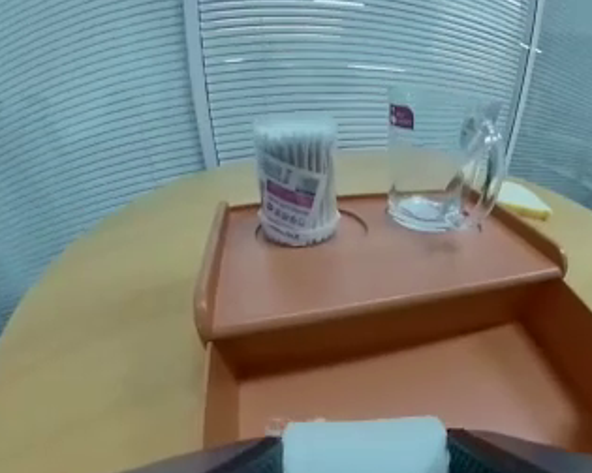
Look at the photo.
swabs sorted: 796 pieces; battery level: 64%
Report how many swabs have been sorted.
796 pieces have been sorted.

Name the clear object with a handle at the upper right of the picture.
a glass mug

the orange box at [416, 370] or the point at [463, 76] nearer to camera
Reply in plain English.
Looking at the orange box at [416, 370] and the point at [463, 76], what sits nearer the lens is the orange box at [416, 370].

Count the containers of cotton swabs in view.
just one

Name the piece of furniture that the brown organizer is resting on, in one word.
table

